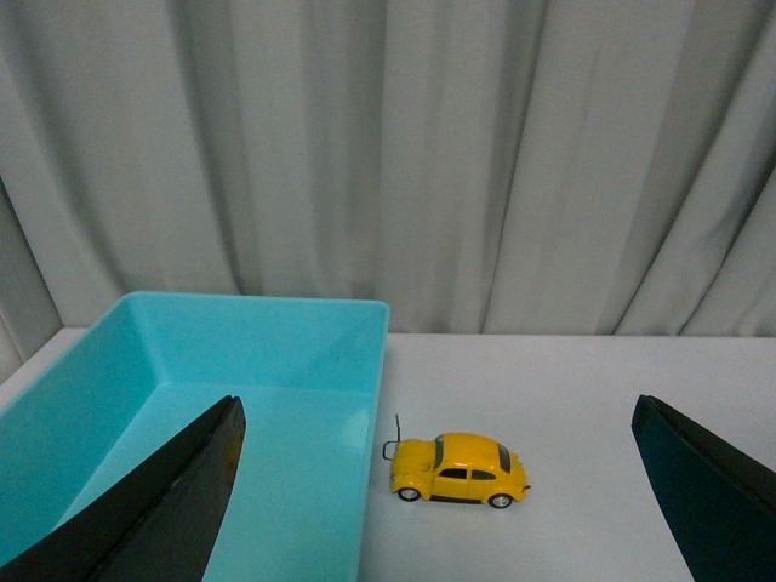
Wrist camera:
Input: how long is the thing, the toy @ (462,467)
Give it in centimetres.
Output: 10.2 cm end to end.
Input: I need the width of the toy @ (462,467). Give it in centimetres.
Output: Maybe 5.2 cm.
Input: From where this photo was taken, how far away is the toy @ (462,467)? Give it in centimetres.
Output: Maybe 35.6 cm.
